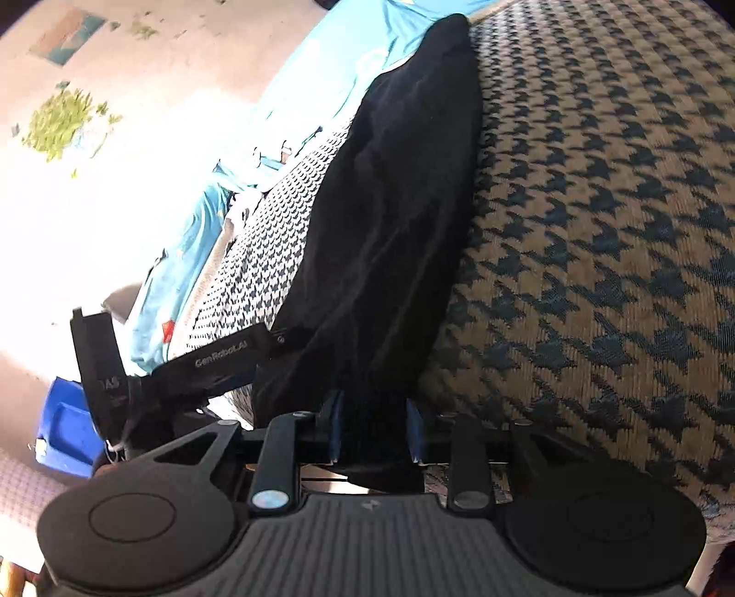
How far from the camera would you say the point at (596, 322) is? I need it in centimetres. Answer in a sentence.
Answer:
The point at (596, 322) sits about 10.7 cm away.
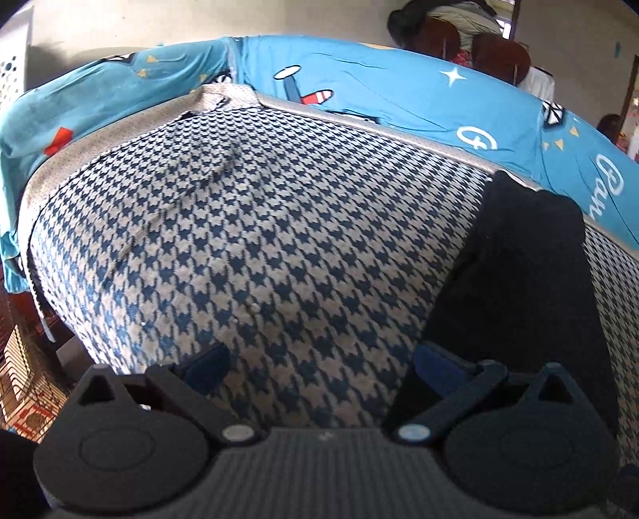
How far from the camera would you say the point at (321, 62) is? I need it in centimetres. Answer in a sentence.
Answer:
The point at (321, 62) sits about 49.9 cm away.
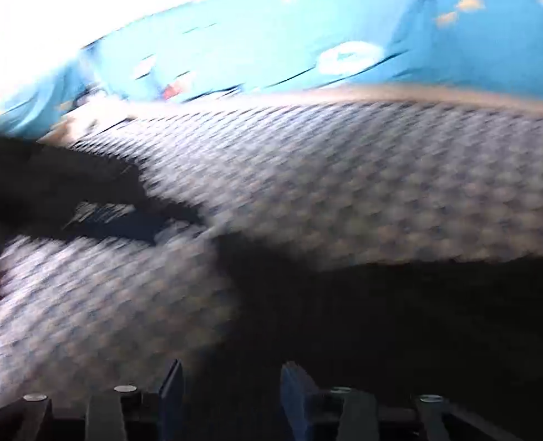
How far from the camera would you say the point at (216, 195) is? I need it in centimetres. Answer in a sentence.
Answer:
The point at (216, 195) sits about 40.9 cm away.
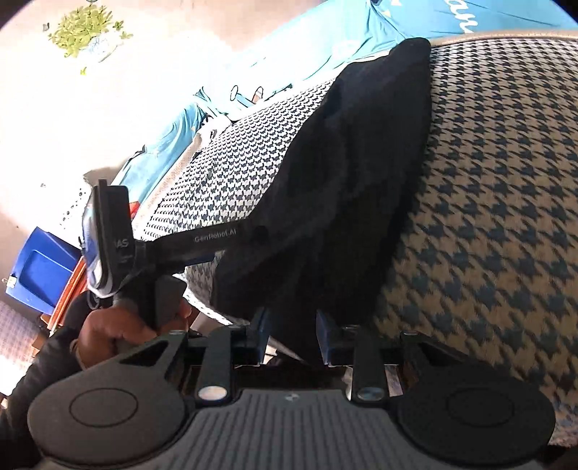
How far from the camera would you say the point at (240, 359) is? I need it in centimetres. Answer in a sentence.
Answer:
The point at (240, 359) sits about 8.7 cm away.
